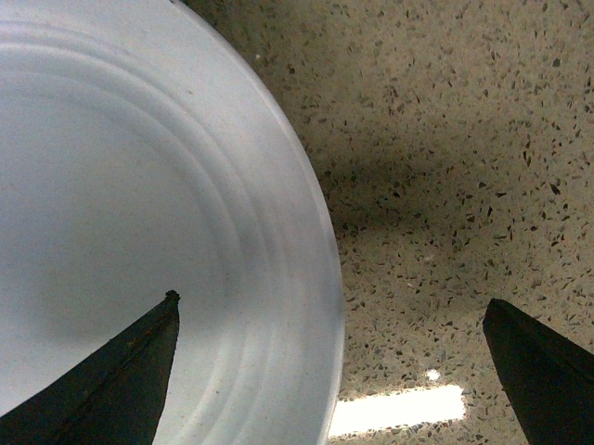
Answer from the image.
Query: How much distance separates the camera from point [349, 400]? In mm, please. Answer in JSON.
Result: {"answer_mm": 130}
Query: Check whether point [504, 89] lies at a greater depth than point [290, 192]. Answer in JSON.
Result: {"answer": true}
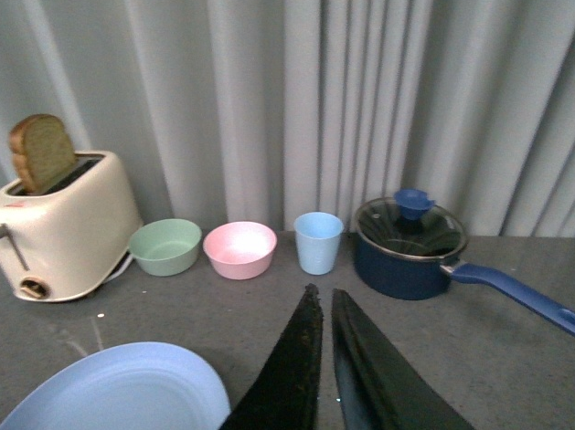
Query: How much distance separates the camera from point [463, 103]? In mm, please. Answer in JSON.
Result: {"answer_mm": 557}
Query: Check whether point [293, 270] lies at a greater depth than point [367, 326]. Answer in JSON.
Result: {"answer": true}
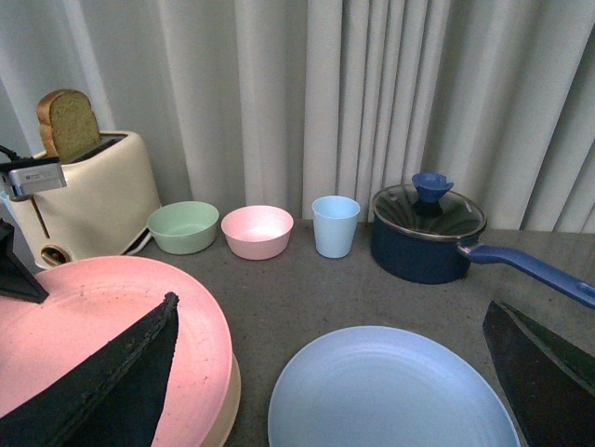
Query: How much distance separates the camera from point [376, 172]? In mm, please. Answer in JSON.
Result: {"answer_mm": 652}
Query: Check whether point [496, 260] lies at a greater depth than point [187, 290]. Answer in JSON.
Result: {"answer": true}
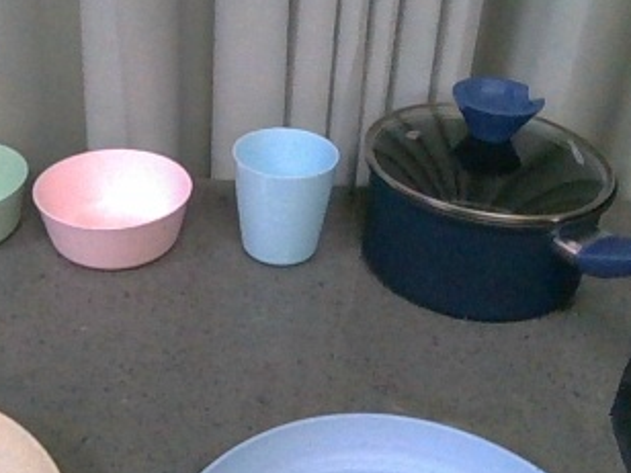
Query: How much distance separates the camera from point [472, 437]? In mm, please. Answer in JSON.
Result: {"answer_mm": 441}
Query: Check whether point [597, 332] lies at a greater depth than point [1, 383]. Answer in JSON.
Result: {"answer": true}
